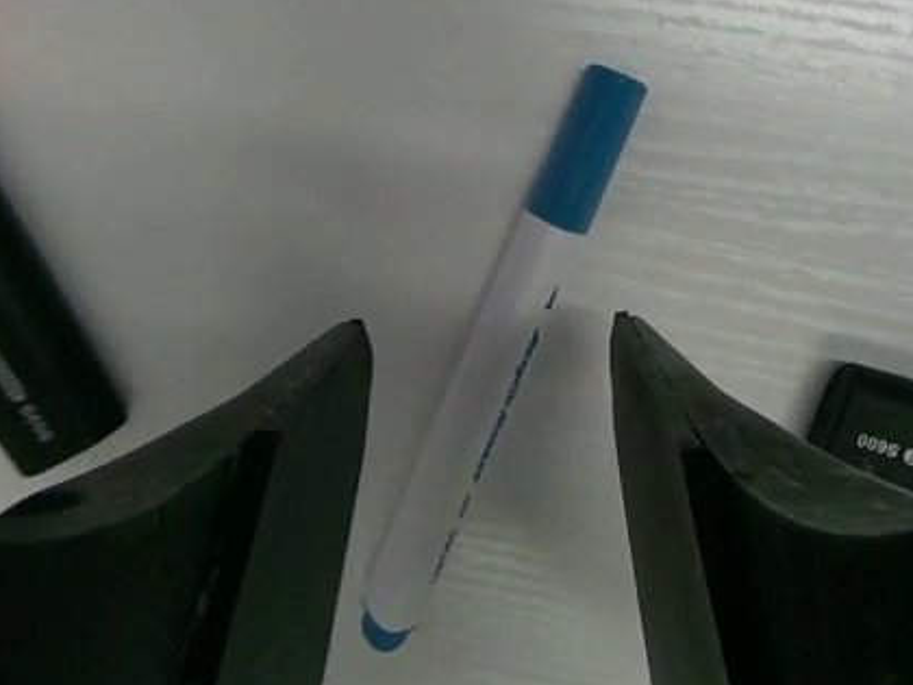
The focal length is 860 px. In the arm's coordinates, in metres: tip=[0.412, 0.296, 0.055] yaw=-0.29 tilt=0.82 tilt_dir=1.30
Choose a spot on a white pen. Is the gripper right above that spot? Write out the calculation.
White pen: at (566, 194)
Where the gripper would land: (495, 320)
Offset right in the image: about 0.013 m
Offset up in the image: about 0.025 m
Image right, in the arm's axes = (cos(yaw), sin(yaw)) = (cos(-0.29), sin(-0.29)) = (0.958, -0.286)
Image up, in the arm's axes = (-sin(yaw), cos(yaw)) = (0.286, 0.958)
Move = offset right * image right + offset up * image up = 0.013 * (0.958, -0.286) + 0.025 * (0.286, 0.958) = (0.020, 0.020) m
Goal = tip + move = (0.412, 0.296) + (0.020, 0.020) = (0.432, 0.316) m
Distance to move = sqrt(0.020^2 + 0.020^2) = 0.028 m
Lined up (within 0.02 m)? 0.028 >= 0.02, so no
